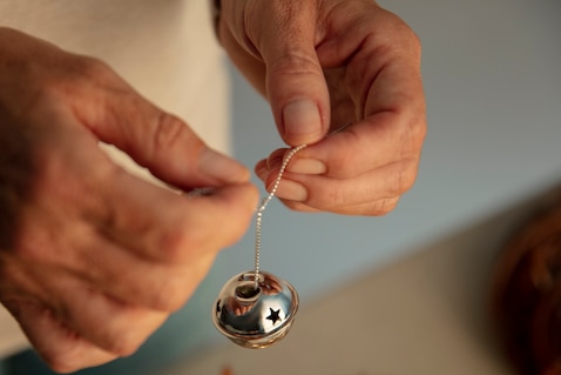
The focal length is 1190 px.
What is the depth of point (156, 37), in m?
0.612
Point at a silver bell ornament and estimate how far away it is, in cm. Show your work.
Position in the image: (257, 295)
Edge pixels: (248, 347), (290, 149)
Span in the image = sqrt((290 - 248)^2 + (347 - 149)^2) = 202 px
Physical span: about 7.7 cm
Distance from the camera = focal length * physical span / span in the image = 1190 * 7.7 / 202 = 45.4 cm
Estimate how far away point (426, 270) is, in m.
0.908
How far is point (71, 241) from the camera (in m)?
0.407
